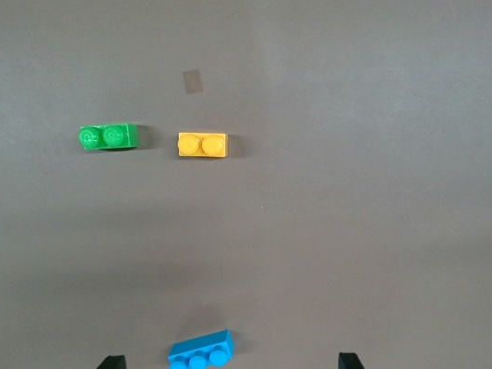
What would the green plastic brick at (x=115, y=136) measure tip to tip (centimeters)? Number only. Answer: 7.3
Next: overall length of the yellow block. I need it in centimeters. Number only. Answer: 6.3
